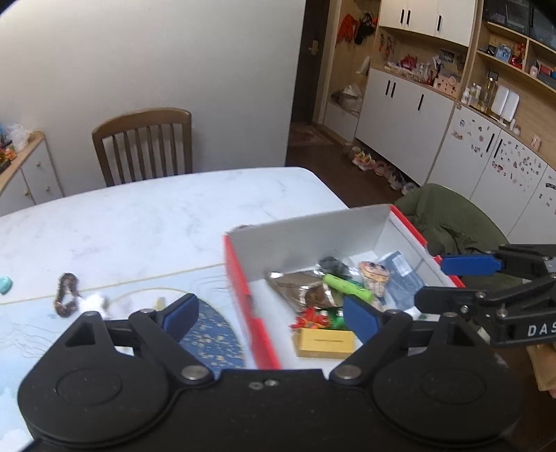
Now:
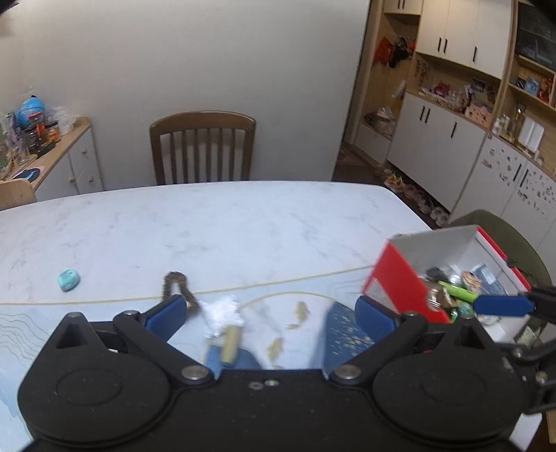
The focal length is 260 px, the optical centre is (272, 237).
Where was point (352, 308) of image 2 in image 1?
[211, 305]
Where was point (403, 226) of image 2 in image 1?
[309, 210]
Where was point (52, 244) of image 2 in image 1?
out of view
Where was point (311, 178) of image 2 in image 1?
[262, 163]
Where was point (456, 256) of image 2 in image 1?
[368, 241]
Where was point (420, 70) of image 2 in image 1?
[385, 44]
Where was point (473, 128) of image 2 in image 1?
[441, 99]
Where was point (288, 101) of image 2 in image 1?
[227, 89]
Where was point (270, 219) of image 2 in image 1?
[159, 216]
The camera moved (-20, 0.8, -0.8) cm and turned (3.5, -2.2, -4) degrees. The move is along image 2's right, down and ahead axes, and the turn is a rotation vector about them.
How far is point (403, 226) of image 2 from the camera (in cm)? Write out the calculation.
Match in image 1: (309, 210)
Lens distortion: too large to triangulate
Estimated depth ≈ 54.7 cm
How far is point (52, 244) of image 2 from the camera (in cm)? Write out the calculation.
Match in image 1: out of view, so can't triangulate
Estimated depth ≈ 36.7 cm
